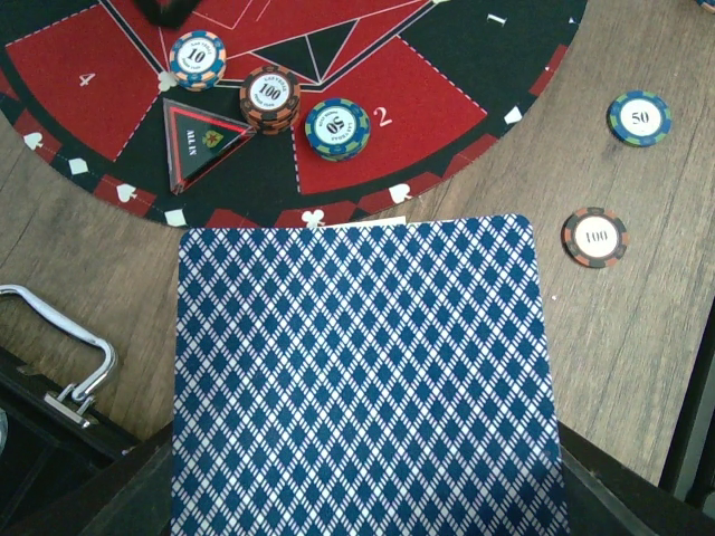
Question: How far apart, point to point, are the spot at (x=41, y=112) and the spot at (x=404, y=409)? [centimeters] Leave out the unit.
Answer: 37.1

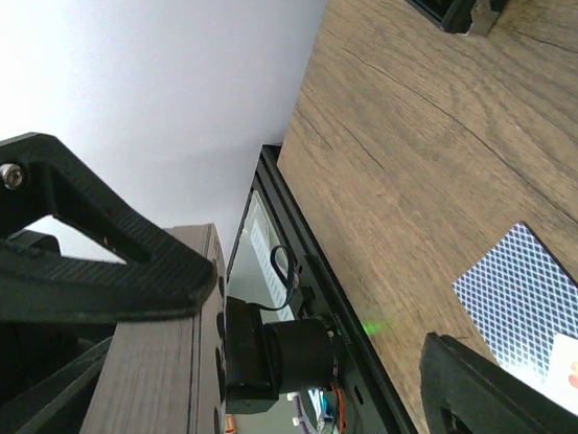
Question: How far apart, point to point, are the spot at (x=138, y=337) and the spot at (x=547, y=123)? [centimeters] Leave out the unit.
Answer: 22.0

